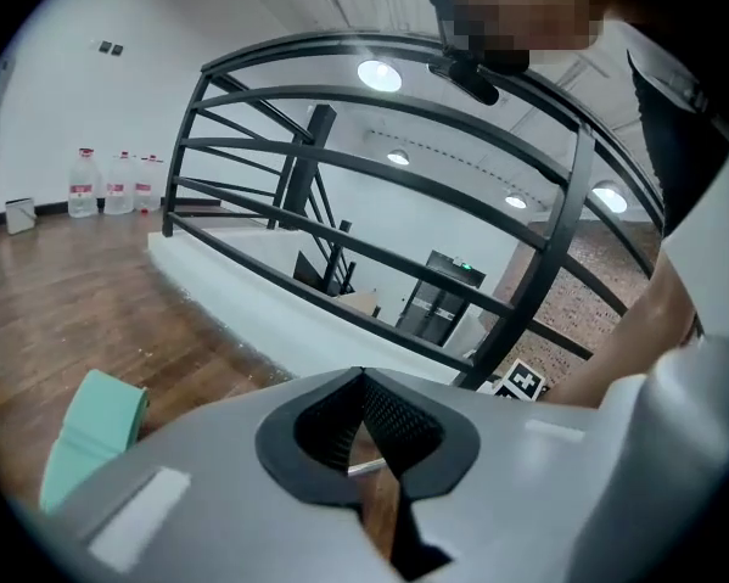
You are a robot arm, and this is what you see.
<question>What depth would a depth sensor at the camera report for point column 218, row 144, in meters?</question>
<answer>Around 0.4 meters.</answer>
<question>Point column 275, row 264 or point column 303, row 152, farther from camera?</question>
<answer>It's point column 275, row 264.</answer>
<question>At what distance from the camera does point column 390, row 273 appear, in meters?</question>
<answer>Looks like 5.2 meters.</answer>
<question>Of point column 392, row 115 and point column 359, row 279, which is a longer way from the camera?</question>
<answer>Farther: point column 359, row 279</answer>
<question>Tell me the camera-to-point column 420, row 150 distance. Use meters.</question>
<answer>The depth is 4.2 meters.</answer>
